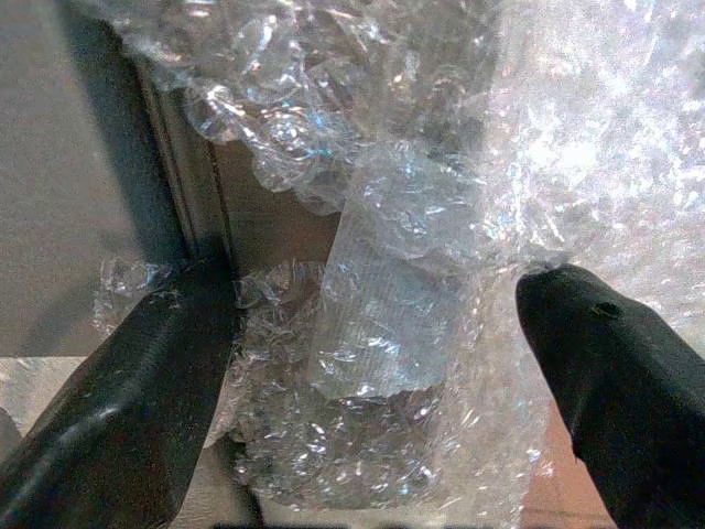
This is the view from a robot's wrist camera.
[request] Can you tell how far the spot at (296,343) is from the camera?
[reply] 105 mm
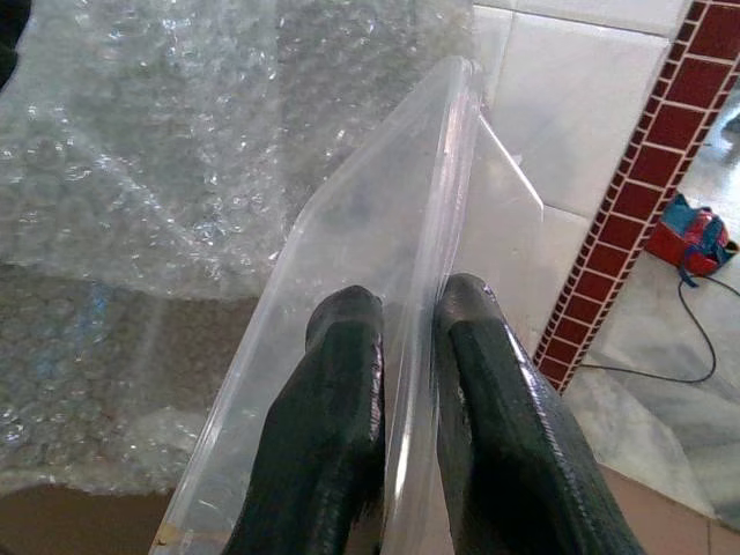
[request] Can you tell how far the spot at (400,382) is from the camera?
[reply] 82 mm
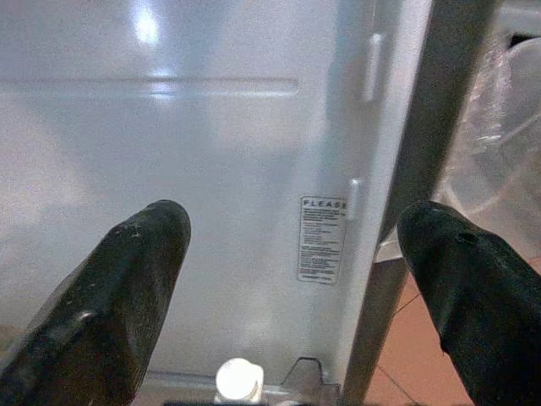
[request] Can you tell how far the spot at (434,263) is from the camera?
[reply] 84 mm
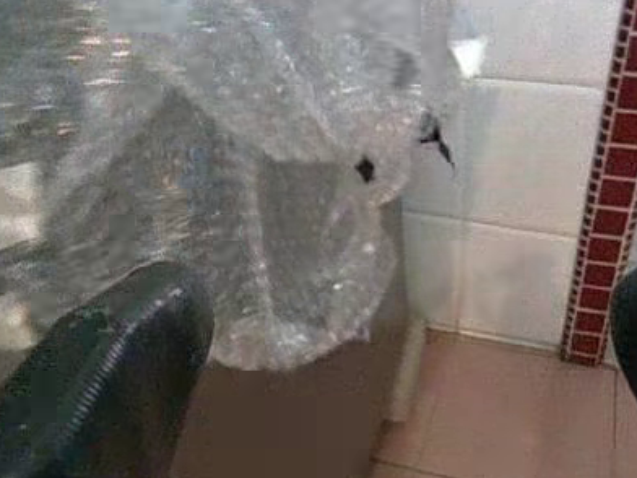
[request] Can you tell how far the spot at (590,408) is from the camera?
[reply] 962 mm
